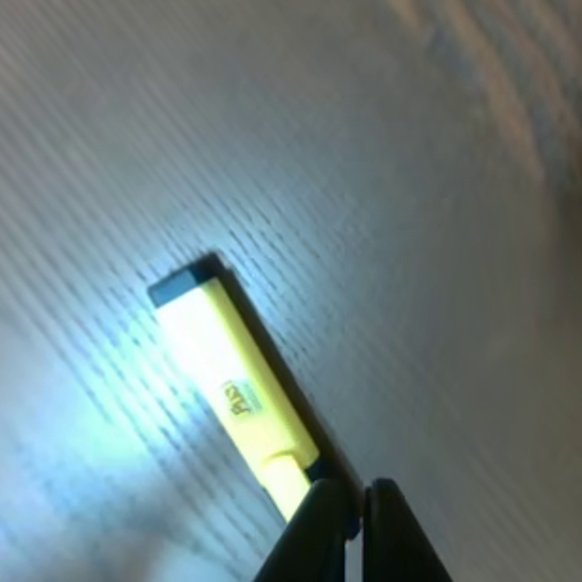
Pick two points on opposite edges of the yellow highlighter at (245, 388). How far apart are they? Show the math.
Physical size ≈ 2.5 cm
Opposite edges: (212, 406), (274, 374)
Size in pixels = sqrt((274 - 212)^2 + (406 - 374)^2) = 70 px
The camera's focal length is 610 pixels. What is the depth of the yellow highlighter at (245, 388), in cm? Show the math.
Depth = focal length * physical size / size in pixels = 610 * 2.5 / 70 = 21.8 cm
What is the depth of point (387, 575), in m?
0.07
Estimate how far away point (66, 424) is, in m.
0.24
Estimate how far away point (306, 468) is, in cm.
21.8
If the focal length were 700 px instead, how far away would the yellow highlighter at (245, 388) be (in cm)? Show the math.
Depth = focal length * physical size / size in pixels = 700 * 2.5 / 70 = 25.0 cm
